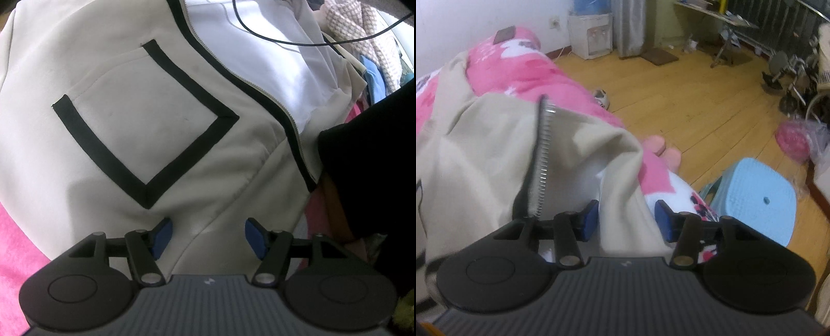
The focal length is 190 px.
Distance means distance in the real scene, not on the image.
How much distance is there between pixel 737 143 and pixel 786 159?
1.197ft

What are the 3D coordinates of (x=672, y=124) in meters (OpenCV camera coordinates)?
(0.245, -0.234, 1.004)

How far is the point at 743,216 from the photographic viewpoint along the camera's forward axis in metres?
0.435

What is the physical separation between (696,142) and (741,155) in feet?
0.841

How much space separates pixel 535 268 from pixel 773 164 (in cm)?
116.6

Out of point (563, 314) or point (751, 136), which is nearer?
point (563, 314)

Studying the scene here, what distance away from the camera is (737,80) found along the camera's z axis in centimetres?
142.3

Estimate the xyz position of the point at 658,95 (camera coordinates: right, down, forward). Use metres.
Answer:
(0.202, -0.472, 1.174)

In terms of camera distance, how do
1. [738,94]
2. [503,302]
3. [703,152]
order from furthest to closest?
1. [738,94]
2. [703,152]
3. [503,302]

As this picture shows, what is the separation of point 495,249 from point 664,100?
1205 millimetres

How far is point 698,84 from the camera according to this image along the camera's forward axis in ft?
4.276

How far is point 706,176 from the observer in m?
0.809

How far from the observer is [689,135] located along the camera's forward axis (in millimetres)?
964

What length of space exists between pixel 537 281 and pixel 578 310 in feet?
0.051

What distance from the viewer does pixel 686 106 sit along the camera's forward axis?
1.114 m

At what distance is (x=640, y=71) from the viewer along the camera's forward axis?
1.370 m

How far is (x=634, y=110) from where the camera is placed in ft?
3.498

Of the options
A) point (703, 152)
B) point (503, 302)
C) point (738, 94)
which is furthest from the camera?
point (738, 94)

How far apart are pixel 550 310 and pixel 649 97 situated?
4.040 feet

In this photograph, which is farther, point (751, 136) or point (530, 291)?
point (751, 136)

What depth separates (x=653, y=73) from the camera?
135.6cm

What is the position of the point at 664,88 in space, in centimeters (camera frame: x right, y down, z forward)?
(25.8, -54.5, 122.9)

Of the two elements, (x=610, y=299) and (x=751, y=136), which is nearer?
(x=610, y=299)
